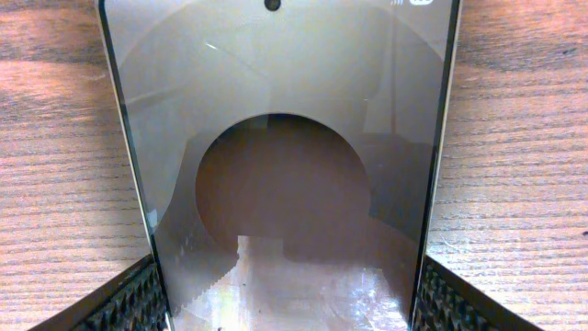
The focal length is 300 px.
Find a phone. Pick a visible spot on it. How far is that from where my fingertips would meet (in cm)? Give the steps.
Where the fingertips would meet: at (293, 271), depth ≈ 9.5 cm
Phone: at (282, 93), depth ≈ 7.0 cm
Ahead = object depth - fingertip depth = 7.0 - 9.5 = -2.5 cm
Right of the fingertips ≈ -0.2 cm
Down from the fingertips ≈ -5.1 cm
Total distance = √(ahead² + right² + down²) = √((-2.5)² + (-0.2)² + (-5.1)²) = 5.7 cm
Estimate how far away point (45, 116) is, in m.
0.080
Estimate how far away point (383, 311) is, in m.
0.091
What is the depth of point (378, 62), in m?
0.067
